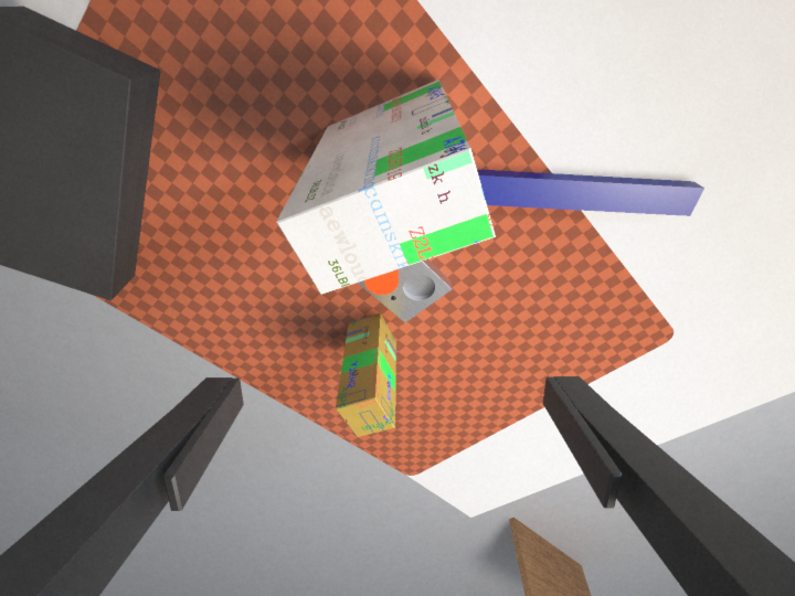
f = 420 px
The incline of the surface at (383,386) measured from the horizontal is 90 deg.
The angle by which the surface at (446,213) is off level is 0 deg.
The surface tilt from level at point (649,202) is 0 deg.
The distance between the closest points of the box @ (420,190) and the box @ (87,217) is 130 millimeters.
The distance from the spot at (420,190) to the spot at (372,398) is 222 millimeters.
